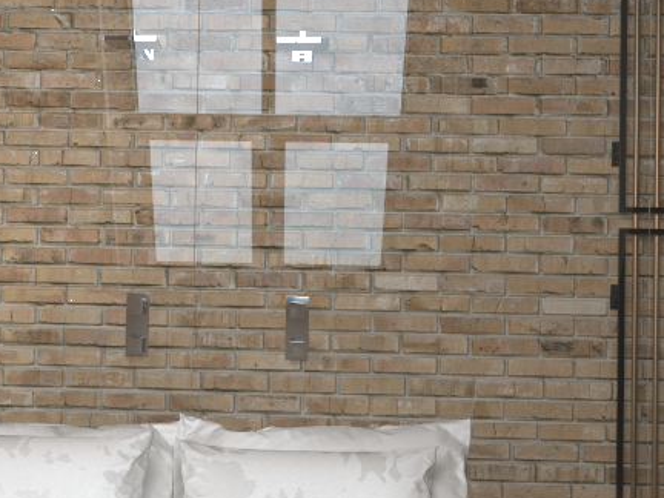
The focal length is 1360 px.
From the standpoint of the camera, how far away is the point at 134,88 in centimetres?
428

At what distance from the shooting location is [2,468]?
12.0 feet

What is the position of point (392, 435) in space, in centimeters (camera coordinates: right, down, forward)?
(17, 54, 398)

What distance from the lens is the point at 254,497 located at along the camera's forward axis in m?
3.67

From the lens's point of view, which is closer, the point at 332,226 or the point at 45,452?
the point at 45,452

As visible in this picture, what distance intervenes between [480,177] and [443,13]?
0.53m

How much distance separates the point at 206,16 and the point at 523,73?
3.31 ft

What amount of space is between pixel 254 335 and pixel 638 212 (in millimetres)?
1248

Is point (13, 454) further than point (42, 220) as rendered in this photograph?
No

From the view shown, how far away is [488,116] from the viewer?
14.1 ft

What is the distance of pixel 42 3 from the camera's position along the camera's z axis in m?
4.28

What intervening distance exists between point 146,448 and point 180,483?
0.20 meters

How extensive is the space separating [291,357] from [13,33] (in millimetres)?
1357

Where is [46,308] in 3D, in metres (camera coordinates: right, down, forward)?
(-0.90, 0.19, 4.25)

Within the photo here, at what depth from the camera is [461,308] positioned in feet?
14.1

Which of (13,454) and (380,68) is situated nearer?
(13,454)

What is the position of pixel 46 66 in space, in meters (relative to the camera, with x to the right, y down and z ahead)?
(-0.91, -0.58, 4.27)

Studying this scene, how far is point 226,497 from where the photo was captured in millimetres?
3673

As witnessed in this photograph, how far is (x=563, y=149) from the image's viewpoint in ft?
14.2

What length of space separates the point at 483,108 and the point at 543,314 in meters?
0.67

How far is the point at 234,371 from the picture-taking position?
426 centimetres
